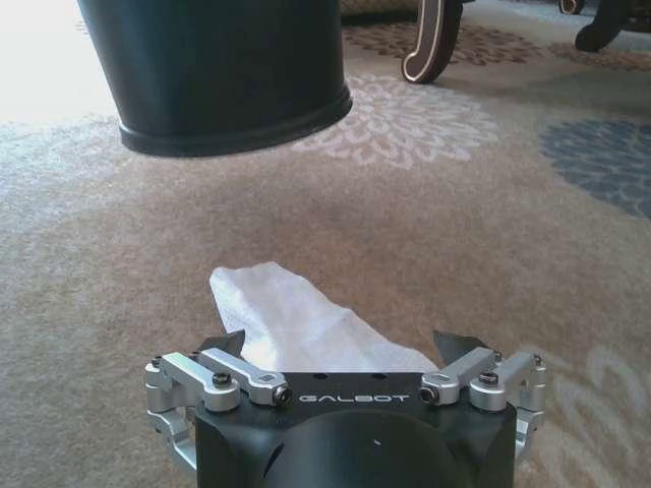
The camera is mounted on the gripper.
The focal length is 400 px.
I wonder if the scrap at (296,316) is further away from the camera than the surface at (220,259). no
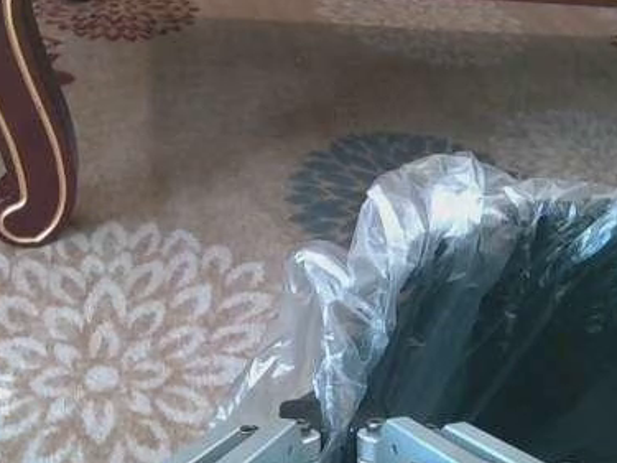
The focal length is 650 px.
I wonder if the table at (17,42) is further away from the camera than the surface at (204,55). no
